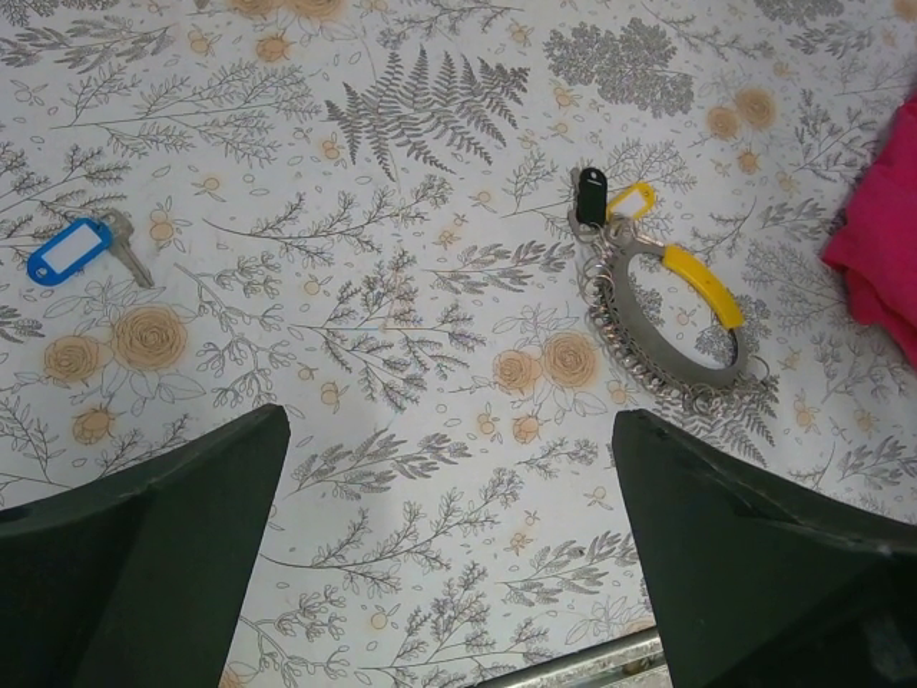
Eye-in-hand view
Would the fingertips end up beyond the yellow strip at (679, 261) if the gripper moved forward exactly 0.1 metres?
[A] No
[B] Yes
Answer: [A] No
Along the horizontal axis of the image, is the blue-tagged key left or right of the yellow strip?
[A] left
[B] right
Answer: [A] left
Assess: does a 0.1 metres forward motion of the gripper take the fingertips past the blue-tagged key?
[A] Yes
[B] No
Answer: [B] No
